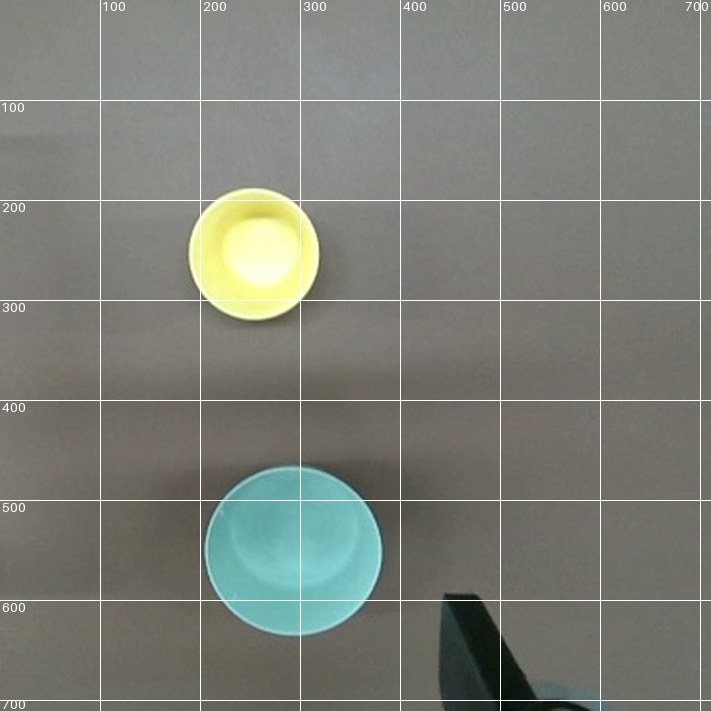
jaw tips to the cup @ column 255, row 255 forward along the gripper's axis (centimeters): 35.8
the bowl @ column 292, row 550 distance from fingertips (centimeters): 39.8
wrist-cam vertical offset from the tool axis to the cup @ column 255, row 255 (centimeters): up 7.6
